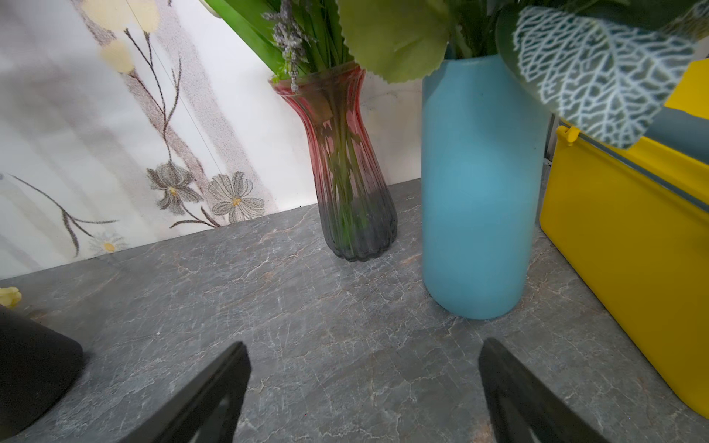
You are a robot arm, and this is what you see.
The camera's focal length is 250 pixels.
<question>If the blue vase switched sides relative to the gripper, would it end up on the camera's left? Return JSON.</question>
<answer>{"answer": "yes"}</answer>
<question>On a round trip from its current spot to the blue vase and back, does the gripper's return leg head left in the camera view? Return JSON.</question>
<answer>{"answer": "yes"}</answer>
